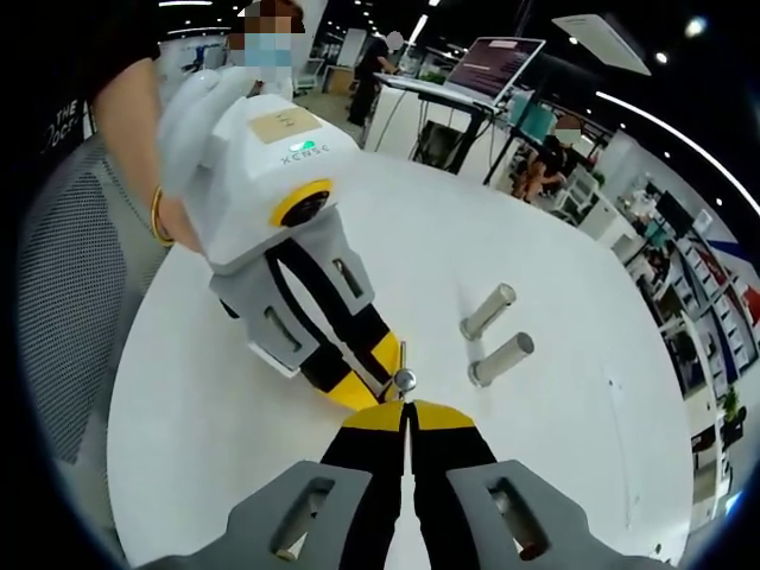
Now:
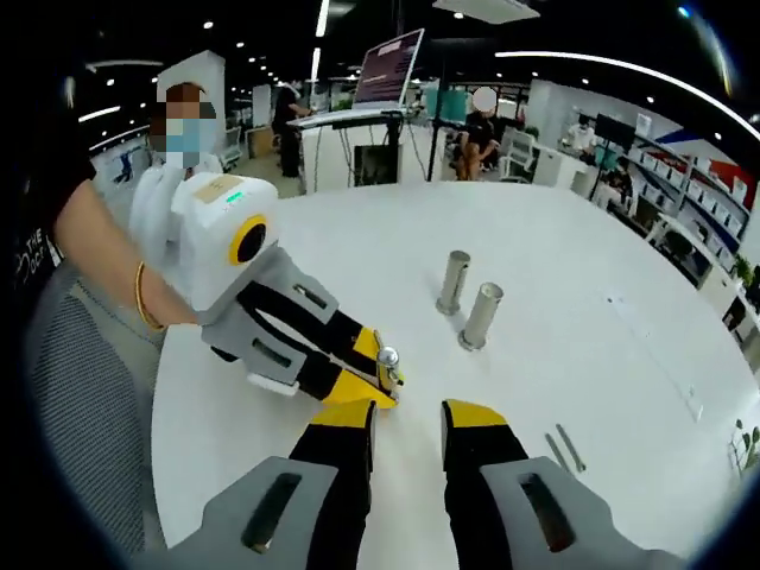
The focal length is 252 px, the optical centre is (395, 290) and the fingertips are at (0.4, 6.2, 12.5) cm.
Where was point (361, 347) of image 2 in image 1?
[380, 353]
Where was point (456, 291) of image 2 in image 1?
[487, 322]
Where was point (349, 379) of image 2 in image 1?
[355, 383]
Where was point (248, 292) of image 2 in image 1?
[281, 249]
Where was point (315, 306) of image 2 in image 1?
[348, 291]
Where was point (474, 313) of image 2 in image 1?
[496, 354]
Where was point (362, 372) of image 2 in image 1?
[371, 377]
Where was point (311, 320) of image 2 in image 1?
[339, 304]
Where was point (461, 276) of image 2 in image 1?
[499, 310]
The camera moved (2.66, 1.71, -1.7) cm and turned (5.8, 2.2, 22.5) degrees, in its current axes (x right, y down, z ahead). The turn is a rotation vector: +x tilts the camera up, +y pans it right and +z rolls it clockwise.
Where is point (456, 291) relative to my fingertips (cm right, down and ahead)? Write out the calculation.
Same point in image 1: (487, 322)
Lens distortion: too large to triangulate
Depth ≈ 23.5 cm
Right of the camera = (x − centre x) × depth ÷ focal length = (456 − 395) × 23.5 ÷ 252 = 5.7 cm
Down from the camera = (y − centre y) × depth ÷ focal length = (291 − 290) × 23.5 ÷ 252 = 0.1 cm
From the fingertips = (right, down, depth) − fingertips = (5.7, 0.1, 23.5) − (0.4, 6.2, 12.5) = (5.3, -6.1, 11.0) cm
Is that point where the fingertips would close? no
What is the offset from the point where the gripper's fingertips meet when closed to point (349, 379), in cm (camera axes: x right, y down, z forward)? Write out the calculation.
Same point in image 1: (355, 383)
Lens distortion: small
Corrected for the turn = (355, 383) rotated by (-5.8, -2.2, -22.5) degrees = (389, 424)
Disparity in y = 424 − 379 = 45 px
Pixels from centre = 424 − 290 = 134 px
Depth = (focal length × move down − pixels from centre × move ahead) ÷ disparity = (252 × 1.71 − 134 × (-1.7)) ÷ 45 = (430.92 − (-227.8)) ÷ 45 = 658.72 ÷ 45 = 14.6 cm
Right of the camera ≈ -2.8 cm
Down from the camera ≈ 5.5 cm
From the fingertips = (right, down, depth) − fingertips = (-2.8, 5.5, 14.6) − (0.4, 6.2, 12.5) = (-3.2, -0.7, 2.1) cm
Is that point where the fingertips would close? no
